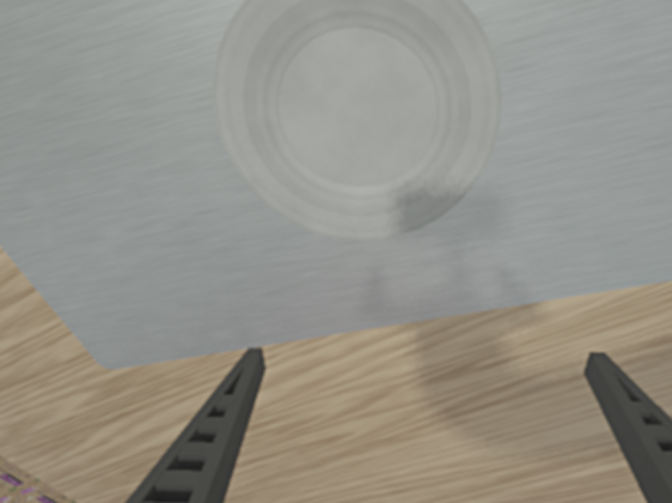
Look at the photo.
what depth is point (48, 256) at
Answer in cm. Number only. 49.2
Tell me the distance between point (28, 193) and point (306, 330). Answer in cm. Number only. 31.2
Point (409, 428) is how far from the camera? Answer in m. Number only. 0.586
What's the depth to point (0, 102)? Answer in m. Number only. 0.396
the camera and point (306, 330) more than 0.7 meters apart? no
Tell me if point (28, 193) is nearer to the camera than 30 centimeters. no
